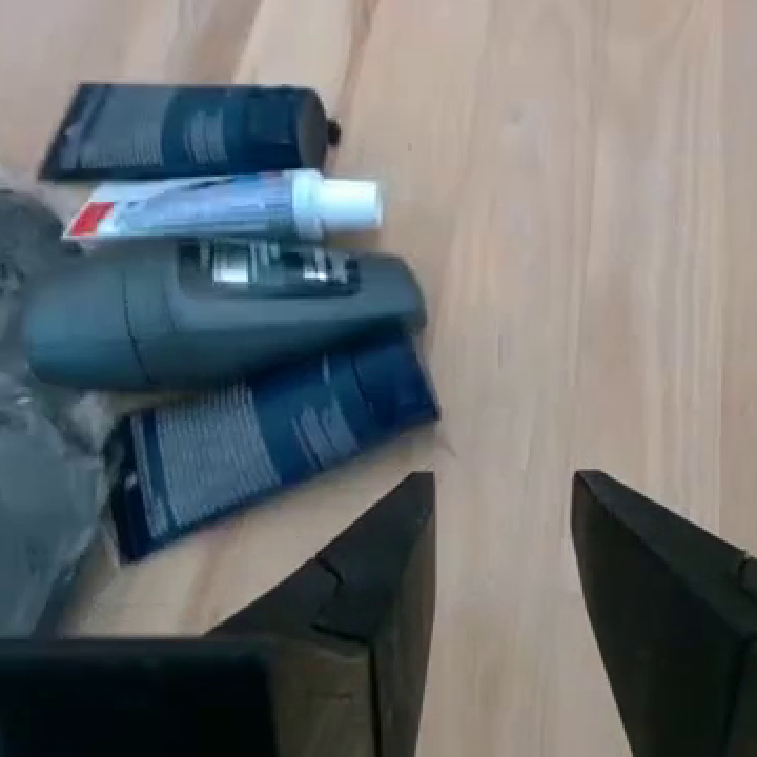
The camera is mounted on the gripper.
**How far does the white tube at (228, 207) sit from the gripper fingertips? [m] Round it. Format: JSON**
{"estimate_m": 0.15}

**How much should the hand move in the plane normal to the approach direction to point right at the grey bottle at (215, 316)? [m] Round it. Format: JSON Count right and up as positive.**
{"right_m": -0.07, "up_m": 0.01}

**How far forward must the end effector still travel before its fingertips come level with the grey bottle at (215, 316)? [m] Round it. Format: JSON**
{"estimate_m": 0.08}

